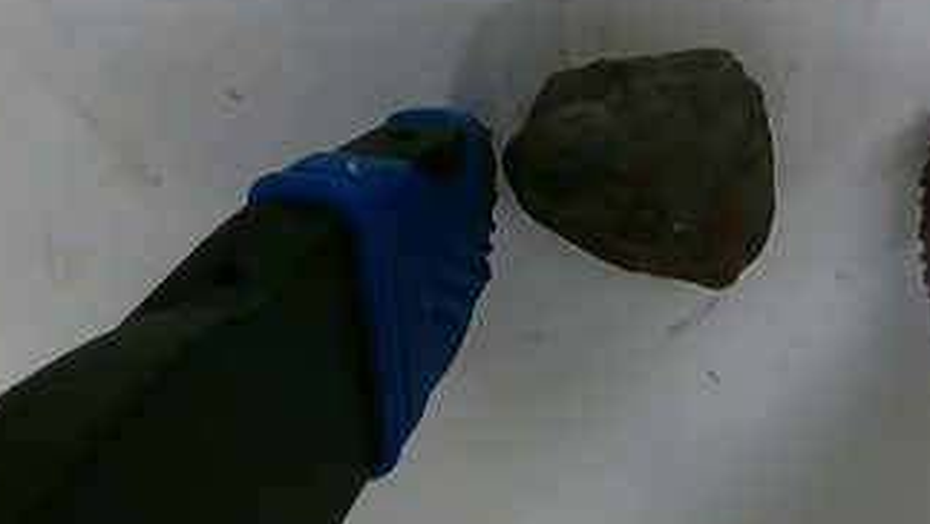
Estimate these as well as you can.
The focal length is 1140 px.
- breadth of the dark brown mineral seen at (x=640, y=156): 1.0 inches
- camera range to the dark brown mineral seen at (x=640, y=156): 3.8 inches
